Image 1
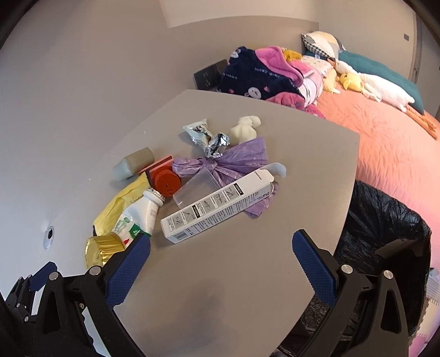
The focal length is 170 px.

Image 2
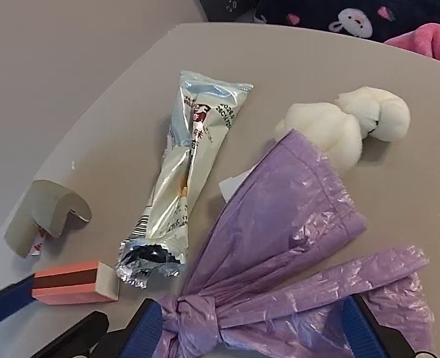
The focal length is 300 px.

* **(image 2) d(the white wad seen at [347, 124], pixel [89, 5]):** 278 millimeters
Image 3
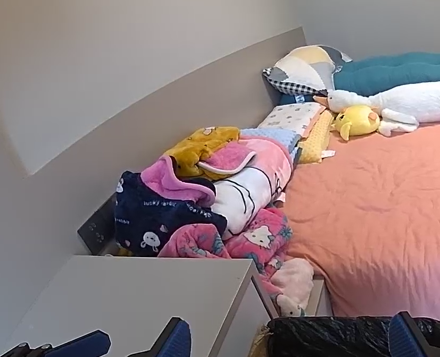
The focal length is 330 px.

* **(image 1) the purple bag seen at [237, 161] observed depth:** 243 millimeters
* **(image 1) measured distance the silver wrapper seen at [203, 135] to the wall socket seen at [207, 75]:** 364 millimeters
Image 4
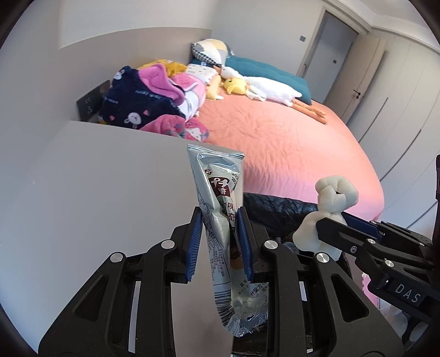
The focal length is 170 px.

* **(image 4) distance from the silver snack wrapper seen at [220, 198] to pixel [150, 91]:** 464 millimeters
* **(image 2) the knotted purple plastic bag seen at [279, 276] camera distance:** 120 millimeters
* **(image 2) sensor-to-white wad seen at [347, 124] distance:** 134 millimeters
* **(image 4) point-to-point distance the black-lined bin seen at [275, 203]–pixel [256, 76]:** 1493 millimeters
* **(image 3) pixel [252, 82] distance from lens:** 1663 millimeters
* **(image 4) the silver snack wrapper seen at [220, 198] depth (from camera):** 114 millimeters
